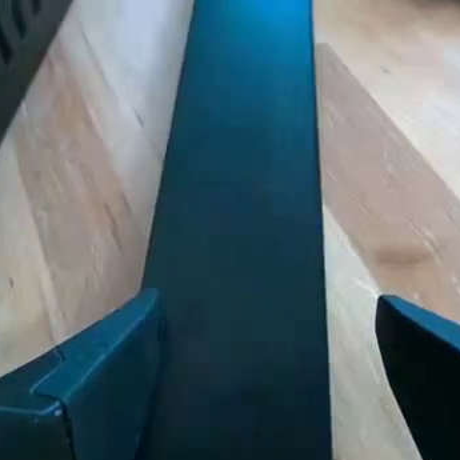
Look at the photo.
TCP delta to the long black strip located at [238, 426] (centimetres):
left by 1, down by 2 and back by 2
